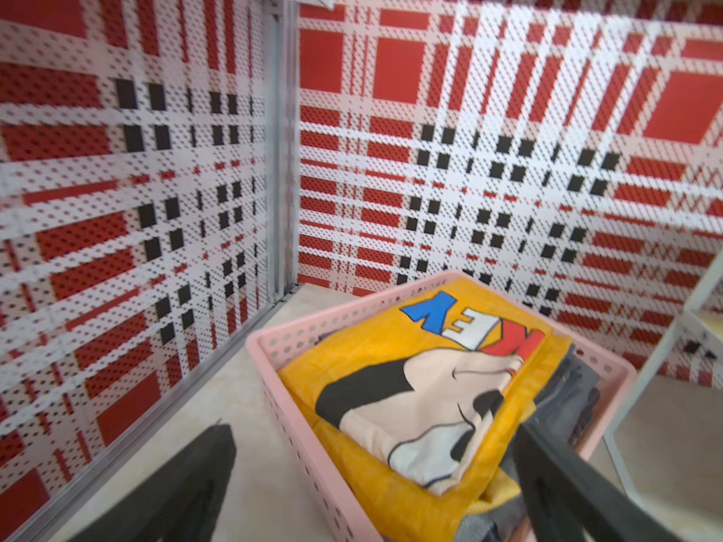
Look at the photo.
* **farther from lens, point (114,217) or point (497,452):** Point (114,217).
* **proximity winner point (96,280) vs point (19,251):** Point (19,251).
* **point (114,217) / point (19,251) distance:** 7.0cm.
* **sensor-to-point (595,220) distance:** 43.5cm.
* **3D distance between point (497,452) and point (595,220):** 38.0cm.
* **point (34,402) z-depth:** 25.6cm.
* **point (441,130) z distance from camera:** 44.3cm.
